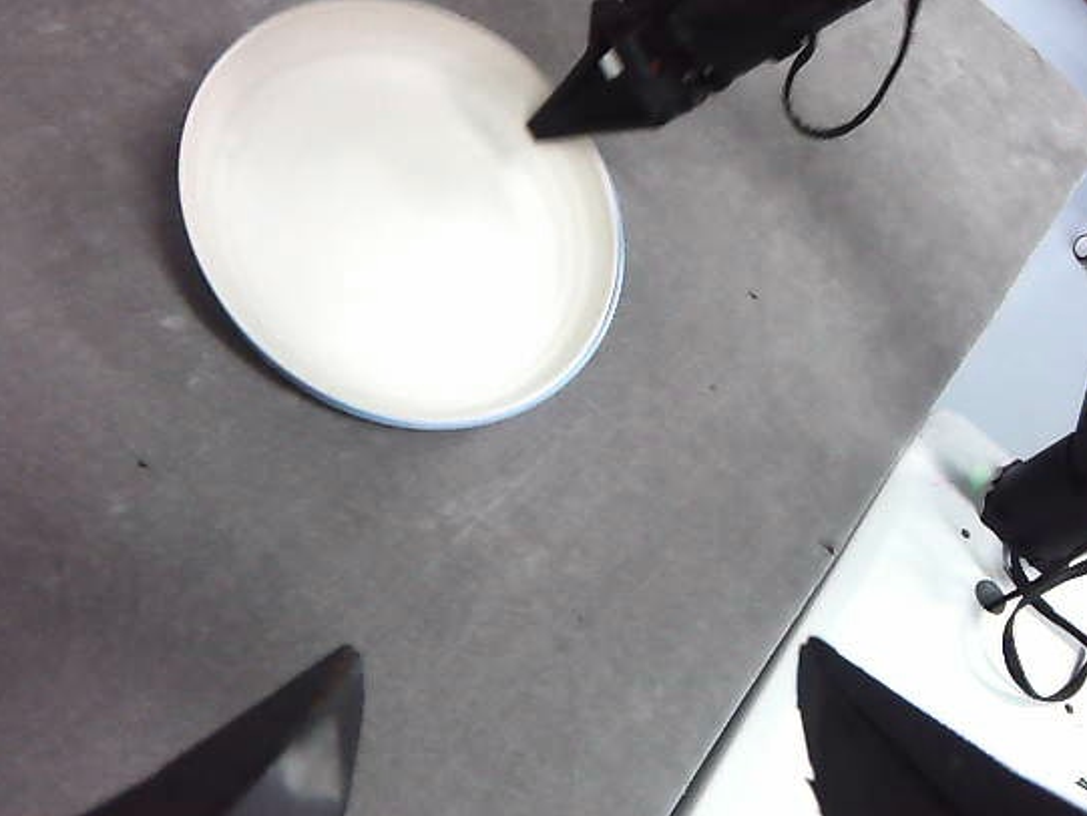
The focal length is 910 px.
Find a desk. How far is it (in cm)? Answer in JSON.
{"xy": [531, 571], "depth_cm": 41.2}
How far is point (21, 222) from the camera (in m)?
0.393
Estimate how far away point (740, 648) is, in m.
0.436
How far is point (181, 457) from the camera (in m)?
0.373
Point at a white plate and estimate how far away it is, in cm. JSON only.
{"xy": [390, 208], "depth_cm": 47.2}
